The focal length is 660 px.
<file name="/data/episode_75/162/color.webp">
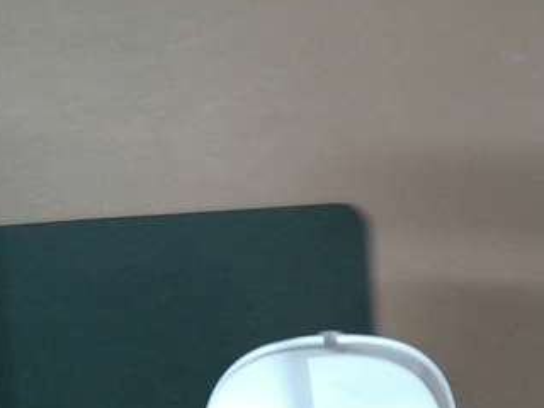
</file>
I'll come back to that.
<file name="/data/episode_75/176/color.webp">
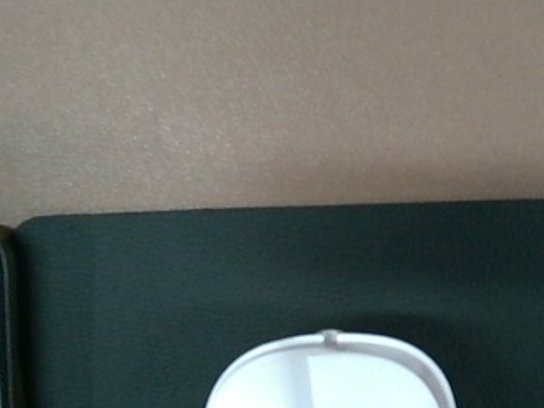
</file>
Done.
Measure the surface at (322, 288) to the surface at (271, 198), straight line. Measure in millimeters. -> 27 mm.
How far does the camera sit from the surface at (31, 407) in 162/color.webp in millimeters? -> 270 mm.
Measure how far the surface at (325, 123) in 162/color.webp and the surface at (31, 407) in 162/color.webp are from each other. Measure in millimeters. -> 161 mm.
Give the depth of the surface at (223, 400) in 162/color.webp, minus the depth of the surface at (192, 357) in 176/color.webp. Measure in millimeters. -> -48 mm.
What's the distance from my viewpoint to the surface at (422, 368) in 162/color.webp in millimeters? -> 130 mm.
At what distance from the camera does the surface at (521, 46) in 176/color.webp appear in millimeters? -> 166 mm.
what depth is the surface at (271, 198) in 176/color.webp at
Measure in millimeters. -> 176 mm.
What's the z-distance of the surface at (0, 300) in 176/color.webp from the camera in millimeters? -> 174 mm.
